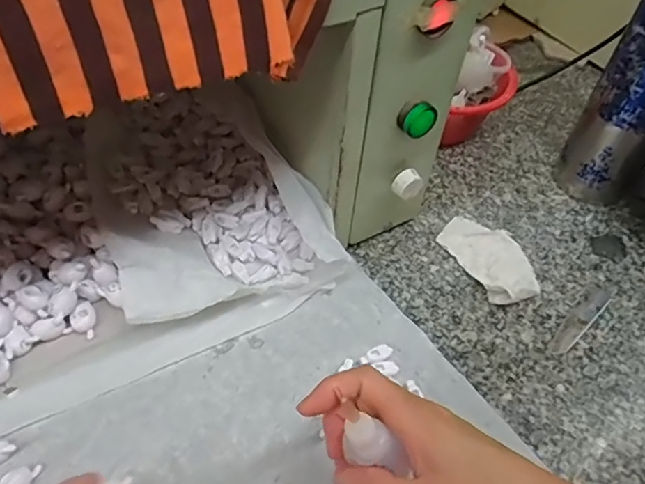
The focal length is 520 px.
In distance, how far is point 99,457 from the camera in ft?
1.194

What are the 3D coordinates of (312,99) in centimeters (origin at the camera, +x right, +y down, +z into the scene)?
(-0.8, -11.2, 41.5)

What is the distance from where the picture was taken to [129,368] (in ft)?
1.332

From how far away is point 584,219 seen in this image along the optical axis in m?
0.557

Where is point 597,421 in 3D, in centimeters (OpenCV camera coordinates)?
(21.7, 14.2, 40.7)

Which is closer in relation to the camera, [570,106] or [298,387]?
[298,387]

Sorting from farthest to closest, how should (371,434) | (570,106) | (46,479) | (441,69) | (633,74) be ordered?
(570,106) > (633,74) > (441,69) > (46,479) > (371,434)

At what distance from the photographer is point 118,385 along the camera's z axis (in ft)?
1.310

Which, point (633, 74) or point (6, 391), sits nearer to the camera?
point (6, 391)

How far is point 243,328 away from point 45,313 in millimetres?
152

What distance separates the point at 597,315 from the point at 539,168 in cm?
19.9

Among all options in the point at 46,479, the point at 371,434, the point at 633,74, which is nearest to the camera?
the point at 371,434

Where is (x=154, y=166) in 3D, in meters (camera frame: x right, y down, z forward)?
(-0.167, -0.075, 0.525)

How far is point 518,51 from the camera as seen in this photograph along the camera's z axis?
2.588 feet

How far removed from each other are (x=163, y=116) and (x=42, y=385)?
30.2 cm

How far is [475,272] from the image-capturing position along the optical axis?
491 millimetres

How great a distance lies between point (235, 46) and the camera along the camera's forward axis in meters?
0.261

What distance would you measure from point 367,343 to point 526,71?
1.670ft

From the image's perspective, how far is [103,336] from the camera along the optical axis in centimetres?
40.9

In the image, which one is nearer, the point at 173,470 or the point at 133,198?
the point at 173,470

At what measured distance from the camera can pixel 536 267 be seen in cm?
50.6

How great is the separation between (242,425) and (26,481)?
0.480ft

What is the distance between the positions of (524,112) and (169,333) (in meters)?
0.517
